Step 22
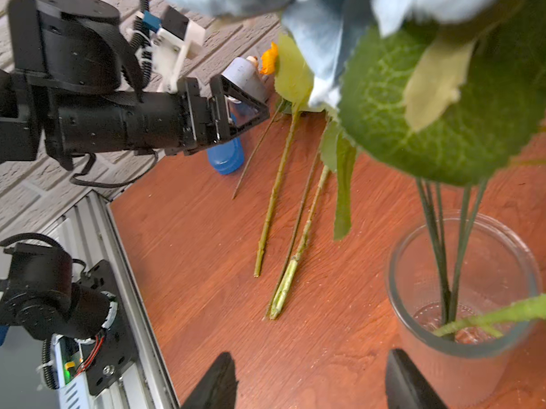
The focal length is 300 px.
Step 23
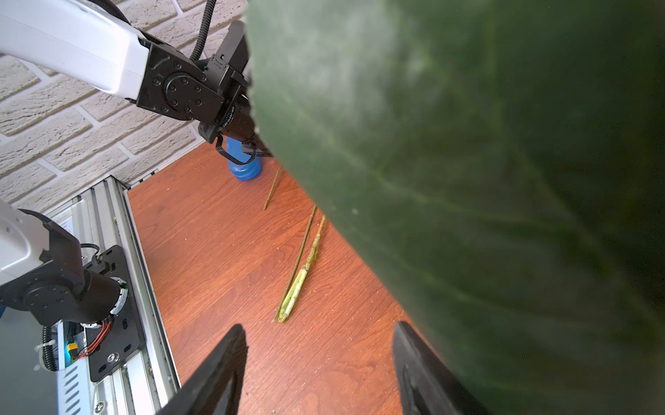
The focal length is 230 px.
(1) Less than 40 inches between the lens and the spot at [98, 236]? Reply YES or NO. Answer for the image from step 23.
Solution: YES.
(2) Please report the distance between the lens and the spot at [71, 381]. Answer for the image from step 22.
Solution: Approximately 18.5 inches.
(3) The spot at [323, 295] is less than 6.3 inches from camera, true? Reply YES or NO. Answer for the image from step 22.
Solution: NO.
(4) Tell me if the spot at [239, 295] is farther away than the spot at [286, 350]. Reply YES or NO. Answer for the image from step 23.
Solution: YES.
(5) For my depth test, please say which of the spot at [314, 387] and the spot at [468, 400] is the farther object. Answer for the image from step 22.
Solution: The spot at [314, 387].
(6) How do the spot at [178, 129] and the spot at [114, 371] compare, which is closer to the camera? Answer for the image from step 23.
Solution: The spot at [114, 371].
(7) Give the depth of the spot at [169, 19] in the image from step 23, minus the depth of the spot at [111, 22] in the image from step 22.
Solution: 8.1 inches.
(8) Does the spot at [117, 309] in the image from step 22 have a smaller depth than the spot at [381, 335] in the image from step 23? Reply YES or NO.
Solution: NO.
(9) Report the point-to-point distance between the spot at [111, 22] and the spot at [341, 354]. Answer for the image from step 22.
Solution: Approximately 14.2 inches.
